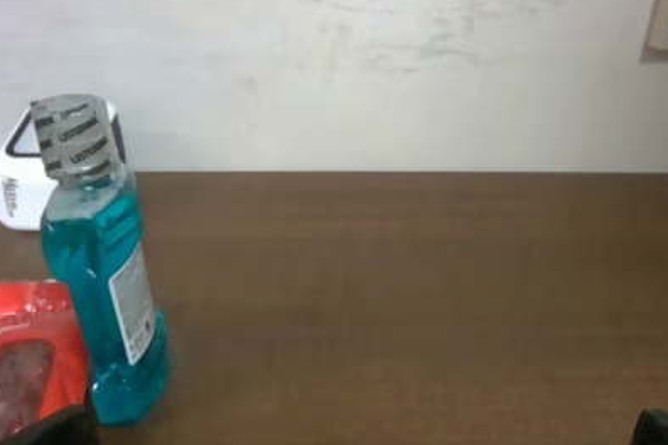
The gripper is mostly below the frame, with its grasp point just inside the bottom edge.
The gripper must shift which way to line up with the red snack packet at x=7, y=371, left or right?
Left.
How far ahead, along the approach direction, is the red snack packet at x=7, y=371 from the gripper fingers?
161 mm.
